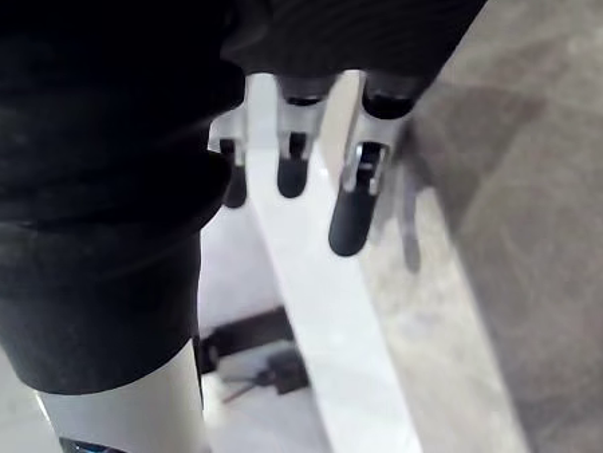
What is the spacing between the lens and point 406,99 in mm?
113

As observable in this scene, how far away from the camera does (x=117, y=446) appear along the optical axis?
0.080 metres

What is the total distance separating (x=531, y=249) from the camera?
0.452ft

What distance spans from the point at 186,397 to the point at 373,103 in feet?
0.297

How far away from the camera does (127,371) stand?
7.2 cm

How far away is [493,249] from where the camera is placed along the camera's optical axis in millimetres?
142

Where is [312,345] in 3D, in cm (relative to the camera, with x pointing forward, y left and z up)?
(48.5, -1.3, -14.1)

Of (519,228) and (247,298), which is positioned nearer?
(519,228)

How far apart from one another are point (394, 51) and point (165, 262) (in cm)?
6.0

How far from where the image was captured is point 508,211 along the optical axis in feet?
0.461

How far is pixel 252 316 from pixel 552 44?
512 millimetres

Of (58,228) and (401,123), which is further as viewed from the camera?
(401,123)

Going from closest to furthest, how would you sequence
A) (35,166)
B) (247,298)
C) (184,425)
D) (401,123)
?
1. (35,166)
2. (184,425)
3. (401,123)
4. (247,298)

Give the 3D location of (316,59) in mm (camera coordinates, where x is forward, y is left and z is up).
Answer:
(85, -3, 34)

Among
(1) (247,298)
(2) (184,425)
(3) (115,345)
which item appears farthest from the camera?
(1) (247,298)

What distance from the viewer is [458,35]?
0.083 m

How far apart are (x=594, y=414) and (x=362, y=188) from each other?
9.9 cm

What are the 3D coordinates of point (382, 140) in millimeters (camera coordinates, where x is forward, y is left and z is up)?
(132, -25, 28)

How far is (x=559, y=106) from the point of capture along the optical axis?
0.132m

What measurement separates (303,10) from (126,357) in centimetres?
6.7

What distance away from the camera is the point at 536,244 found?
0.449 ft

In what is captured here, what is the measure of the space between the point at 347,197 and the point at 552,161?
0.063 meters

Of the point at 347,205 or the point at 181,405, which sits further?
the point at 347,205
